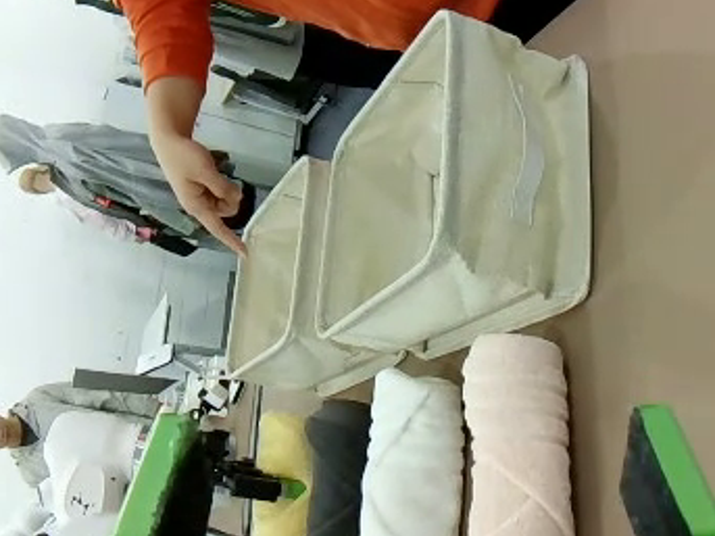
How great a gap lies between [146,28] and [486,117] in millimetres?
471

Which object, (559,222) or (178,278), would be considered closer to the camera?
(559,222)

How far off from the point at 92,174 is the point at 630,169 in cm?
280.1

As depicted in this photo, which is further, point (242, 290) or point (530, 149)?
point (242, 290)

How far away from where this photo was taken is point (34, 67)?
4991 millimetres

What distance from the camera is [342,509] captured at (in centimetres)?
76.3

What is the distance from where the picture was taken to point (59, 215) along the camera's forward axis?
4981 mm

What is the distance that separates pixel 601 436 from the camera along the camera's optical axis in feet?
1.64

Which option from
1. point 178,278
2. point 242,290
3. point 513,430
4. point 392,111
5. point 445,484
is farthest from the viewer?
point 178,278

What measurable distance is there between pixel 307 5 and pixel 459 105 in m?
0.33

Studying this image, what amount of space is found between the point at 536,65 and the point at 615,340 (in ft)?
0.77

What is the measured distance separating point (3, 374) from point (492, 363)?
4899 millimetres

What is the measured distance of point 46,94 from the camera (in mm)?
5045

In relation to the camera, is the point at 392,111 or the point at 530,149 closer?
the point at 530,149

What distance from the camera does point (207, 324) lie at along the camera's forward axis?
4.70 m

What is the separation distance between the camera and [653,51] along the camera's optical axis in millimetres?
517

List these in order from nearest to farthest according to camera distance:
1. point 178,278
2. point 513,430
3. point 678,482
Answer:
1. point 678,482
2. point 513,430
3. point 178,278

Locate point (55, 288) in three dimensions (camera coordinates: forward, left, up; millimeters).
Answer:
(4932, 2075, -156)

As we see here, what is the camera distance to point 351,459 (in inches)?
30.49

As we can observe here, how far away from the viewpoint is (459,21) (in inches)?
21.87

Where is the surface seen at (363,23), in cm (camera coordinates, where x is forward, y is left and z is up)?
(80.0, -0.4, 26.6)

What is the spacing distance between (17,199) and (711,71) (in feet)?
16.75

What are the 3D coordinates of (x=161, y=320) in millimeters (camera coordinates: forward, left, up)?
(4511, 1193, -320)
